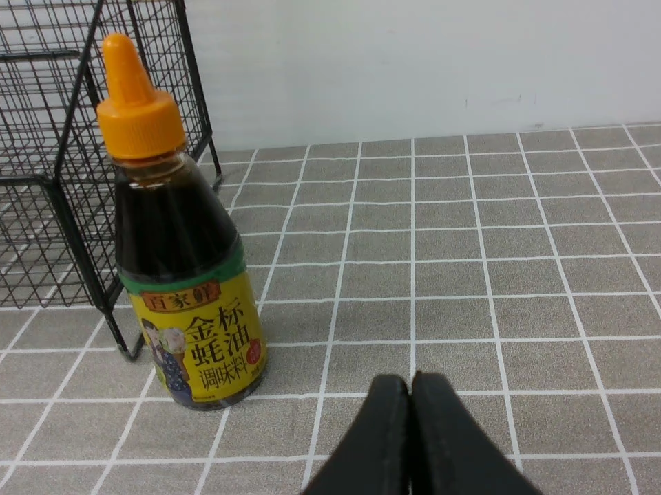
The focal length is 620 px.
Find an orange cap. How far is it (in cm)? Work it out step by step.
Location: (138, 114)
Edges: (114, 33), (150, 157)
Apparent size = √((150 - 114)² + (157 - 33)²) = 129 px
Physical size ≈ 4.8 cm
Depth = focal length · physical size / apparent size = 620 · 4.8 / 129 = 23.1 cm
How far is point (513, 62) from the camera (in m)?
0.541
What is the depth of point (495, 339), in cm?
35.4
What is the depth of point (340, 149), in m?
0.575
